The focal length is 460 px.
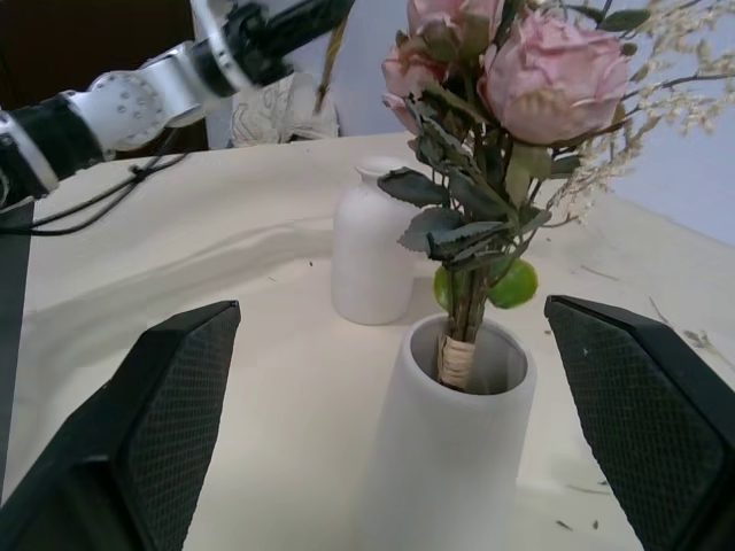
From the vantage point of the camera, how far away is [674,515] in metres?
0.063

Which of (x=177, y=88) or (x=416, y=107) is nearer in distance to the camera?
(x=416, y=107)

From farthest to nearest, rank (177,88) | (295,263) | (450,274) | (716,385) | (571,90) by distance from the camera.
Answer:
(295,263), (177,88), (450,274), (571,90), (716,385)

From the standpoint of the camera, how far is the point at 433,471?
193 mm

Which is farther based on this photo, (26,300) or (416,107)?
(26,300)

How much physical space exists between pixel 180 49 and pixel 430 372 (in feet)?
0.987

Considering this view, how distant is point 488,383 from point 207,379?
158mm

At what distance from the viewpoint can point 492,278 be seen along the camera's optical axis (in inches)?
7.23

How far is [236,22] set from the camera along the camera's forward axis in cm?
32.0

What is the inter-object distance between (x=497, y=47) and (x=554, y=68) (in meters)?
0.019

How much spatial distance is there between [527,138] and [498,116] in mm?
12

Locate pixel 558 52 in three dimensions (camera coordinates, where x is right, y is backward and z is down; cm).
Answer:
(5.7, -12.9, -6.4)

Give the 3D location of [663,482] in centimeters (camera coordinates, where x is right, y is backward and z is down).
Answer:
(4.4, -6.5, 3.0)

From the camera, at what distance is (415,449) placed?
0.194 m

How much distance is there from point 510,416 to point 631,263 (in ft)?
1.477

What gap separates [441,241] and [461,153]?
3.0cm

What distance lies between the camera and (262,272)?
0.469 metres

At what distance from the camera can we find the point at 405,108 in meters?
0.174

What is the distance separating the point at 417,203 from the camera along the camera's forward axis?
0.198m

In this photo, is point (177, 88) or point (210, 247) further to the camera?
point (210, 247)

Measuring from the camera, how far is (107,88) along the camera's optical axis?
31.7 centimetres

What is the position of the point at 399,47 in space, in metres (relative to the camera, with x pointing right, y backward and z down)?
(0.014, -0.164, -0.083)

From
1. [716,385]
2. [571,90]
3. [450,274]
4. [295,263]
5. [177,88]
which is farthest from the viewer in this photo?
[295,263]
